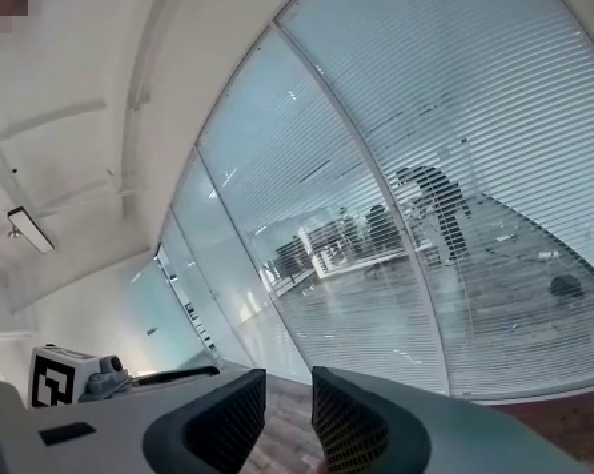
Question: Find which of point (x=185, y=200) and point (x=368, y=310) lies farther from the camera.
Answer: Point (x=185, y=200)

Question: I want to know how far point (x=436, y=270) is from point (x=368, y=310). Report lengths in metres.
Answer: 0.44m

Question: Camera-to-point (x=405, y=372) range? Report lengths in metres.
Answer: 0.98m

Question: Estimate how far from the lens point (x=268, y=181) is. Report lengths in metres.
Answer: 1.27m

Question: How far from the camera would you say point (x=124, y=334) is? Report lengths in metres.
Answer: 2.83m

Question: Now determine: point (x=325, y=360) or point (x=436, y=270), which is farther from the camera?
Answer: Point (x=325, y=360)

